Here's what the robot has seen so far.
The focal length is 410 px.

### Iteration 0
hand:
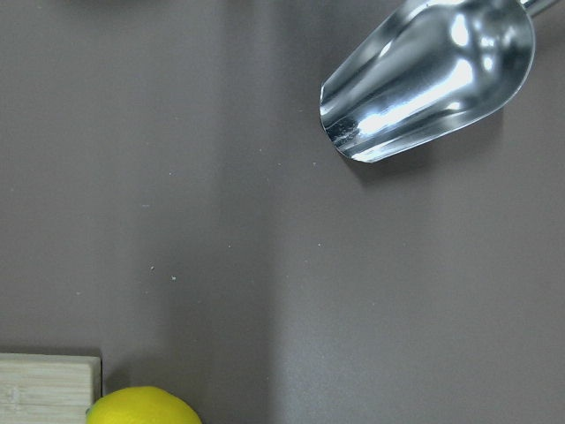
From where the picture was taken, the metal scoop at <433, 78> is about 28 cm away.
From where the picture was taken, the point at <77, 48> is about 33 cm away.

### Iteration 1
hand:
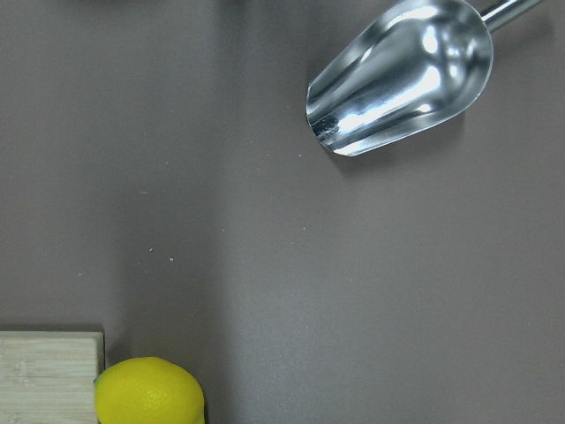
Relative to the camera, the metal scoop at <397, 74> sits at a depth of 32 cm.
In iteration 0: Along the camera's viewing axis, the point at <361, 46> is 30 cm out.
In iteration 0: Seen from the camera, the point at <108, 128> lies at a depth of 33 cm.
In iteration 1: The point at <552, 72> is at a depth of 35 cm.
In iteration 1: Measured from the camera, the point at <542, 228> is 36 cm away.
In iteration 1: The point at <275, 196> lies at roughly 35 cm from the camera.
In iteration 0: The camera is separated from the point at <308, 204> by 32 cm.
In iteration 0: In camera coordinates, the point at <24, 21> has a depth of 33 cm.
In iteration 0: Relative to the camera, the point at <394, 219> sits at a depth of 31 cm.
